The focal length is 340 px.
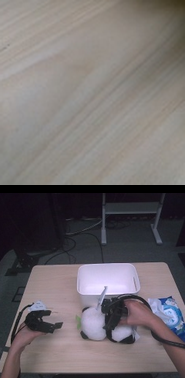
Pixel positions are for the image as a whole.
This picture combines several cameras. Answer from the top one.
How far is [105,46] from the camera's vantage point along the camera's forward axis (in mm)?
206

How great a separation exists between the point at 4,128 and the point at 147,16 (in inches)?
4.55

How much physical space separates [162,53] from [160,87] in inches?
0.99

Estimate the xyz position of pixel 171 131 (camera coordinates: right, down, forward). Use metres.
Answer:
(0.042, 0.021, 0.183)

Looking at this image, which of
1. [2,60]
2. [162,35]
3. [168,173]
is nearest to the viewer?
[168,173]

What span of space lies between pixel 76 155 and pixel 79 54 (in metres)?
0.06

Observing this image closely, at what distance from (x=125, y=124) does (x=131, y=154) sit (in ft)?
0.06

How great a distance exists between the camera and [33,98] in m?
0.18

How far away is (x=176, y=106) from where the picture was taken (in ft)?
0.63

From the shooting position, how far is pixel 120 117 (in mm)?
184

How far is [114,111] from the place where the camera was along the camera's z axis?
0.608ft

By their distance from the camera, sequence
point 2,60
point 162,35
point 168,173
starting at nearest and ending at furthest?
point 168,173 → point 2,60 → point 162,35

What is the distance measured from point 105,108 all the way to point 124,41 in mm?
48

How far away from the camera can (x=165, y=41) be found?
213 millimetres

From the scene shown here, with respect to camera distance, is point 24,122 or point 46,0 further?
point 46,0

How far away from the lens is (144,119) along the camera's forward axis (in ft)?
0.61

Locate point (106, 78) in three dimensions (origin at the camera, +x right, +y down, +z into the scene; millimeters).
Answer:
(8, -8, 195)

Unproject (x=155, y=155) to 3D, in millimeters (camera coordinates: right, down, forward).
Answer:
(32, 32, 175)

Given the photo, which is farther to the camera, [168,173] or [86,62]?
[86,62]

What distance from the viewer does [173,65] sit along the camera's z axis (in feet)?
0.67

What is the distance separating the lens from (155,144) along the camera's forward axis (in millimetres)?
178
